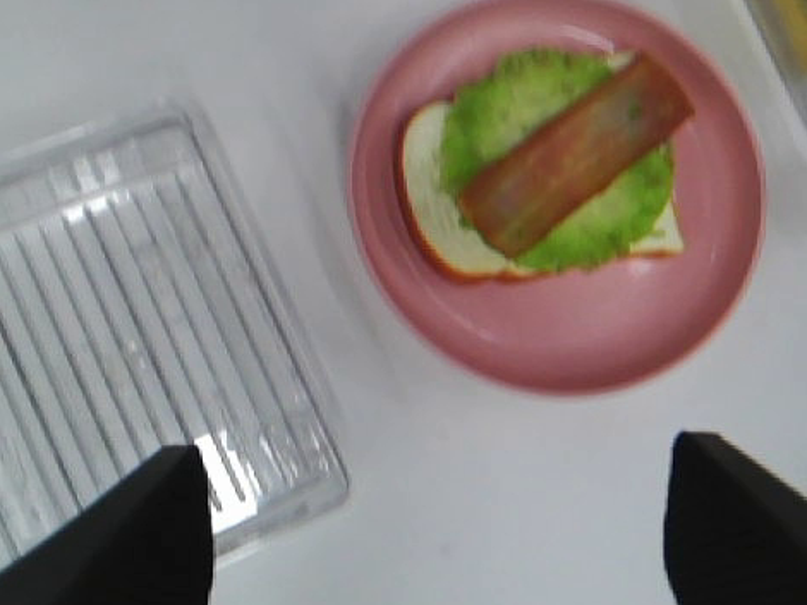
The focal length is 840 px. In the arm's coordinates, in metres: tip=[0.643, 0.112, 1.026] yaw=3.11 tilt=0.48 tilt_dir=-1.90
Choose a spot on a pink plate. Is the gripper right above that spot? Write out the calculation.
Pink plate: at (601, 329)
Spot straight below the gripper: (326, 396)
Gap right in the picture ~ 0.139 m
Gap up in the picture ~ 0.034 m
Picture right, in the arm's axes = (cos(yaw), sin(yaw)) = (cos(3.11), sin(3.11)) = (-1.000, 0.032)
Picture up, in the arm's axes = (-sin(yaw), cos(yaw)) = (-0.032, -1.000)
Move = gap right * picture right + gap up * picture up = 0.139 * (-1.000, 0.032) + 0.034 * (-0.032, -1.000) = (-0.140, -0.030) m
New position = tip + move = (0.643, 0.112) + (-0.140, -0.030) = (0.503, 0.082) m
Length of the move = sqrt((-0.140)**2 + (-0.030)**2) = 0.143 m
Lined up (within 0.02 m)? 0.143 >= 0.02, so no
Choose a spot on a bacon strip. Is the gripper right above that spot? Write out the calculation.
Bacon strip: at (514, 201)
Spot straight below the gripper: (326, 396)
Gap right in the picture ~ 0.086 m
Gap up in the picture ~ 0.095 m
Picture right, in the arm's axes = (cos(yaw), sin(yaw)) = (cos(3.11), sin(3.11)) = (-1.000, 0.032)
Picture up, in the arm's axes = (-sin(yaw), cos(yaw)) = (-0.032, -1.000)
Move = gap right * picture right + gap up * picture up = 0.086 * (-1.000, 0.032) + 0.095 * (-0.032, -1.000) = (-0.089, -0.092) m
New position = tip + move = (0.643, 0.112) + (-0.089, -0.092) = (0.554, 0.020) m
Length of the move = sqrt((-0.089)**2 + (-0.092)**2) = 0.128 m
Lined up (within 0.02 m)? 0.128 >= 0.02, so no
